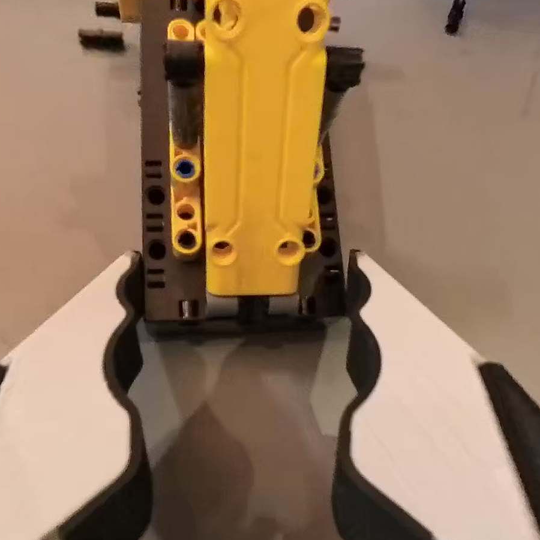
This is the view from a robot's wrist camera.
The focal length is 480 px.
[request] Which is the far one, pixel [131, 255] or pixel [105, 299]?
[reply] pixel [131, 255]
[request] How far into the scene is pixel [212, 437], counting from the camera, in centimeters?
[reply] 14.1
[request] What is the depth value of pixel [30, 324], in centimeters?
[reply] 14.5
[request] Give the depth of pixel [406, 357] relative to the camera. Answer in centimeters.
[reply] 9.4
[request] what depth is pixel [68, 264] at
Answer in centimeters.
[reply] 15.4
